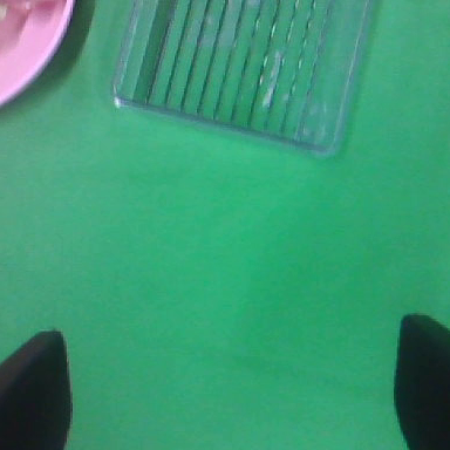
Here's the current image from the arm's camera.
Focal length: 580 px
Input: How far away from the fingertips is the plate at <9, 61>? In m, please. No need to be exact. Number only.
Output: 0.30
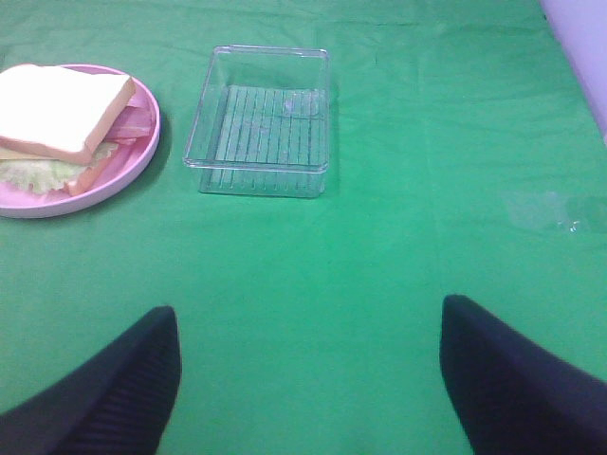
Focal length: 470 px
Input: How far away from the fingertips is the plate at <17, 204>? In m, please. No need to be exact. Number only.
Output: 0.39
